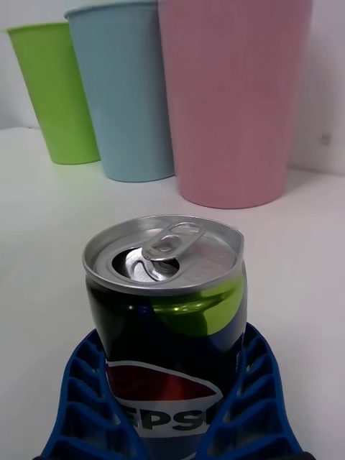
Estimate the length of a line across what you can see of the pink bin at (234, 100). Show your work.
Actual size ≈ 14.1 cm
Edge pixels: (168, 104), (296, 104)
Size in pixels = 296 - 168 = 128 px
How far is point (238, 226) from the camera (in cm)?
30.9
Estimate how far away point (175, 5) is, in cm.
25.8
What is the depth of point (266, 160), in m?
0.32
